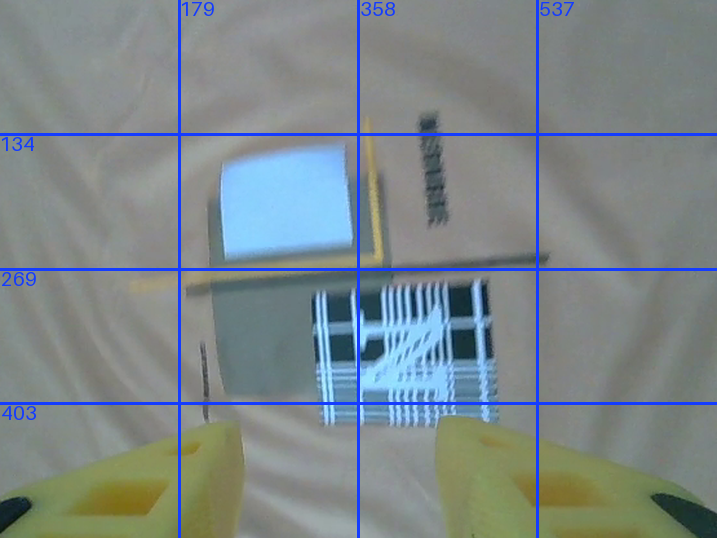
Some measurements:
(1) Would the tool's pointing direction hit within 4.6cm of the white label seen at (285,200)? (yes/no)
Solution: Yes.
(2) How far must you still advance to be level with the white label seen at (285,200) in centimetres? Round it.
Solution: 15cm.
